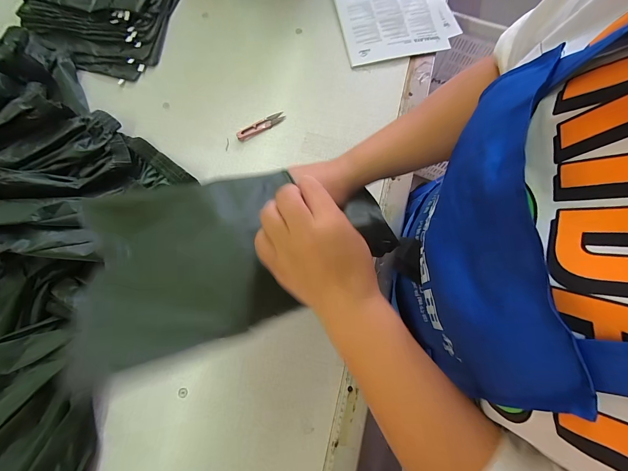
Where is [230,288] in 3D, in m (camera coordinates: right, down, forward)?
(-0.075, 0.047, 0.252)

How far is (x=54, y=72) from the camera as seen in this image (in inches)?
21.86

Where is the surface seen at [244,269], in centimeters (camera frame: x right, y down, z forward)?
(-6.4, 3.2, 26.2)

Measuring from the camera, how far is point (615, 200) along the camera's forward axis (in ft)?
0.47

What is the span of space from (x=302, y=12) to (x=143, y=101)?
40.2cm

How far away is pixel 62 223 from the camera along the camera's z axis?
438mm

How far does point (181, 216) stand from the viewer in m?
0.29

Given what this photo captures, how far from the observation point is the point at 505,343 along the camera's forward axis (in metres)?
0.17

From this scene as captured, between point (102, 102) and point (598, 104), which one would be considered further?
point (102, 102)

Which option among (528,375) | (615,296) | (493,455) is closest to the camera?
(615,296)

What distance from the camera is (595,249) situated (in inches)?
5.63

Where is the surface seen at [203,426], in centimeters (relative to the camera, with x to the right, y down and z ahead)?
(-17.0, 29.4, 43.3)

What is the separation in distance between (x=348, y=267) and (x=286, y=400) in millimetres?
339

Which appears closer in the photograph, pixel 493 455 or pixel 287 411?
pixel 493 455

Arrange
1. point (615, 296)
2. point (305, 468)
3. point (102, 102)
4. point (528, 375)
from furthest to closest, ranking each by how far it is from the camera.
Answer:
point (102, 102)
point (305, 468)
point (528, 375)
point (615, 296)

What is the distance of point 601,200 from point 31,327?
65.3cm

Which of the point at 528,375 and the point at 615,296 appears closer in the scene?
the point at 615,296

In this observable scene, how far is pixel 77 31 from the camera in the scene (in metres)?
0.61

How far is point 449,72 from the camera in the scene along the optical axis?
1459 millimetres

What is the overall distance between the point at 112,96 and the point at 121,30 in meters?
0.15

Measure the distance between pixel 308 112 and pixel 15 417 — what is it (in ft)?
2.16

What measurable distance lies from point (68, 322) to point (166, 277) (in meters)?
0.32

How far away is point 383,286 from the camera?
18.89 inches
